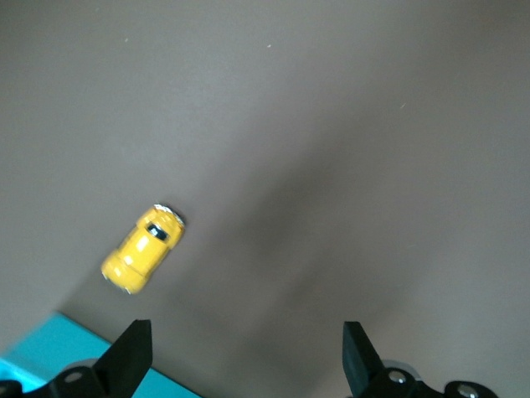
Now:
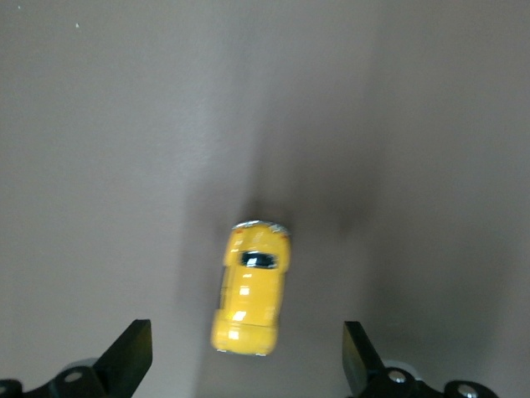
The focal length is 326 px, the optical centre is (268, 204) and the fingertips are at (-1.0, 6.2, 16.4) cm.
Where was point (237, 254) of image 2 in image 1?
[147, 222]
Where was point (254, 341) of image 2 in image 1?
[127, 280]
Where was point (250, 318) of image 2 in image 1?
[133, 264]
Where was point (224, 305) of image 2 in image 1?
[122, 248]
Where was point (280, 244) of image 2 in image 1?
[176, 231]
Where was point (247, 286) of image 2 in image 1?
[142, 244]
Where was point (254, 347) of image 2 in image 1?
[126, 284]
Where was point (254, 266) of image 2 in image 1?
[154, 235]
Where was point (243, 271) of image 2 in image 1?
[145, 234]
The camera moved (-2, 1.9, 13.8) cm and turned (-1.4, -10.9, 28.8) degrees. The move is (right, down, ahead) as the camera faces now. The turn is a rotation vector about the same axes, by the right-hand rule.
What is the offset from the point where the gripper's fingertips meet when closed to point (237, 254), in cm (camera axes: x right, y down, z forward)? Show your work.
Match in image 1: (147, 222)
Lens distortion: small
Without the rotation = (147, 222) rotated by (1.4, 10.9, -28.8) degrees = (232, 252)
Shift in x = 232 - 237 = -5 px, too small to triangulate
Depth by eye ≈ 21.4 cm
Right of the camera = (x - centre x) · depth / focal length = (237 - 268) · 21.4 / 326 = -2.0 cm
Down from the camera = (y - centre y) · depth / focal length = (254 - 204) · 21.4 / 326 = 3.3 cm
Offset = (right, down, depth) - fingertips = (-2.0, 3.3, 21.4) - (-1.0, 6.2, 16.4) = (-1.0, -2.9, 5.0) cm
Would closing now pinch that exact spot? no
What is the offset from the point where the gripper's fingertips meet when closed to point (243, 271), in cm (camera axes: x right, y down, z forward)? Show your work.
Match in image 1: (145, 234)
Lens distortion: small
Without the rotation = (145, 234) rotated by (1.4, 10.9, -28.8) degrees = (236, 263)
Shift in y = 263 - 271 = -8 px, too small to triangulate
Depth by eye ≈ 21.1 cm
Right of the camera = (x - centre x) · depth / focal length = (243 - 268) · 21.1 / 326 = -1.6 cm
Down from the camera = (y - centre y) · depth / focal length = (271 - 204) · 21.1 / 326 = 4.3 cm
Offset = (right, down, depth) - fingertips = (-1.6, 4.3, 21.1) - (-1.0, 6.2, 16.4) = (-0.6, -1.9, 4.7) cm
Would closing now pinch that exact spot? no
